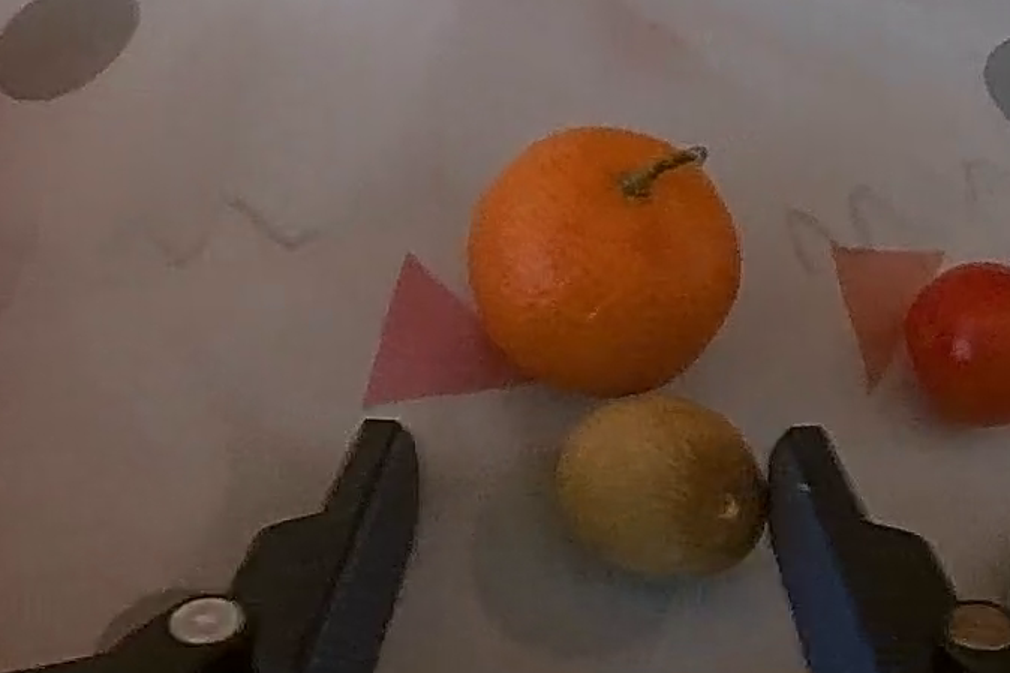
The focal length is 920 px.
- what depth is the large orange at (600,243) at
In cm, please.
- 11.6 centimeters.
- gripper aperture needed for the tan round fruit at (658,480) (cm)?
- 2.6 centimeters.
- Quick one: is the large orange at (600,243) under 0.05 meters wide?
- Yes.
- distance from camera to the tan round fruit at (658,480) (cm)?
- 11.0 centimeters.
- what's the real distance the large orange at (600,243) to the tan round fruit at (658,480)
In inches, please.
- 1.2 inches.
